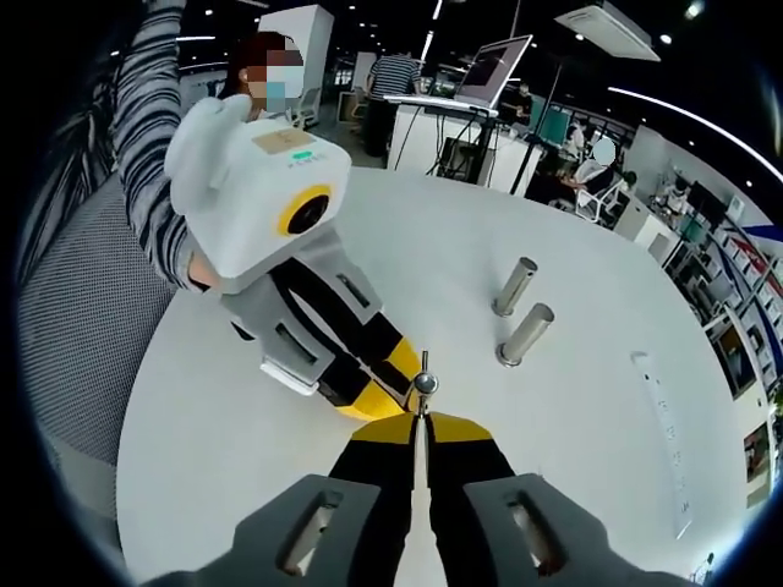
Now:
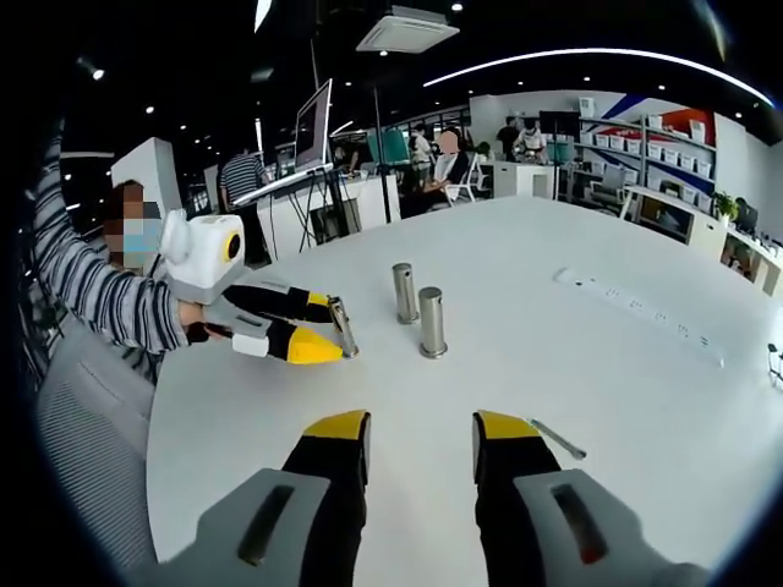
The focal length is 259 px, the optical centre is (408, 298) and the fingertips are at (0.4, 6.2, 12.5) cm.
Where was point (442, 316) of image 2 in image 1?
[538, 338]
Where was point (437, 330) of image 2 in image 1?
[525, 346]
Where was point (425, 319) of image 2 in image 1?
[522, 331]
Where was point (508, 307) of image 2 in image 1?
[586, 358]
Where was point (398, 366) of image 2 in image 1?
[468, 352]
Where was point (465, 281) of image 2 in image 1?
[566, 306]
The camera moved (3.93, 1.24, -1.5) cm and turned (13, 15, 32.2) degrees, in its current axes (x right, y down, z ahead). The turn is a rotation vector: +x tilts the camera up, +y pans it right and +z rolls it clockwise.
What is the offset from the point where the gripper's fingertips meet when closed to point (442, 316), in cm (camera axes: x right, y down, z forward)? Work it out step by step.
Same point in image 1: (538, 338)
Lens distortion: too large to triangulate
Depth ≈ 22.3 cm
Right of the camera = (x − centre x) × depth / focal length = (442 − 408) × 22.3 / 259 = 2.9 cm
Down from the camera = (y − centre y) × depth / focal length = (316 − 298) × 22.3 / 259 = 1.5 cm
Offset = (right, down, depth) − fingertips = (2.9, 1.5, 22.3) − (0.4, 6.2, 12.5) = (2.5, -4.7, 9.8) cm
If I closed now, would that point be between the fingertips? no
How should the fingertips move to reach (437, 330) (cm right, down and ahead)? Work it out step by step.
Same point in image 1: (525, 346)
Lens distortion: too large to triangulate
Depth ≈ 22.5 cm
Right of the camera = (x − centre x) × depth / focal length = (437 − 408) × 22.5 / 259 = 2.5 cm
Down from the camera = (y − centre y) × depth / focal length = (330 − 298) × 22.5 / 259 = 2.8 cm
Offset = (right, down, depth) − fingertips = (2.5, 2.8, 22.5) − (0.4, 6.2, 12.5) = (2.1, -3.4, 10.0) cm
If I closed now, would that point be between the fingertips? no
